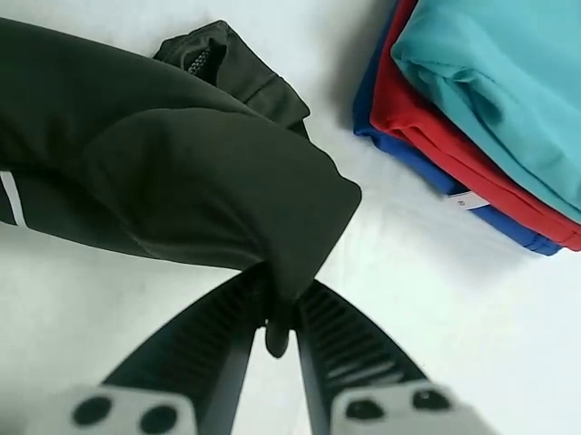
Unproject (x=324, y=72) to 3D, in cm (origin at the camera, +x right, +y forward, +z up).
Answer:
(2.3, 24.1, 8.1)

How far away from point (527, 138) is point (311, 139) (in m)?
0.11

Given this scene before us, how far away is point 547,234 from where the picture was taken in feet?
0.75

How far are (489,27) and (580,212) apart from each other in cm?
9.8

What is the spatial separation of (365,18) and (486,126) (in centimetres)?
10.8

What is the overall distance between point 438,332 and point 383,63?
0.16m

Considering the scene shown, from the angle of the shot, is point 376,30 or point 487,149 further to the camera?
point 376,30

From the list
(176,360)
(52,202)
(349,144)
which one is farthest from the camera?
(349,144)

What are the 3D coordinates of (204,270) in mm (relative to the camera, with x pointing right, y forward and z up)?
(-43, 221, -32)

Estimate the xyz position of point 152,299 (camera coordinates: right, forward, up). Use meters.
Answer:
(-0.070, 0.216, -0.046)

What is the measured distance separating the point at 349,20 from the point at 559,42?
0.361ft

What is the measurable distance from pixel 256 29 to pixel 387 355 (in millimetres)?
200

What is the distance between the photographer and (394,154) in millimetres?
226

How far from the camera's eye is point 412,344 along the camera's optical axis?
24.5cm

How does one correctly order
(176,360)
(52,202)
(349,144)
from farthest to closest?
(349,144) → (52,202) → (176,360)

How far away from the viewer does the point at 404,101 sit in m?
0.20

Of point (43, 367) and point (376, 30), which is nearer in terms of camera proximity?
point (43, 367)

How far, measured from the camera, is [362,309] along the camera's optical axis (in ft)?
0.79

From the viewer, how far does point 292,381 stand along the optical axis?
0.23 m

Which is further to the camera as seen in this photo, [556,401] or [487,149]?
[556,401]

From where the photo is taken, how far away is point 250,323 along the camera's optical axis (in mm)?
112

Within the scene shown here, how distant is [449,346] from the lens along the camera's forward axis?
249 millimetres

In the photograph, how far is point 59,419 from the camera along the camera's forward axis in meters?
0.07
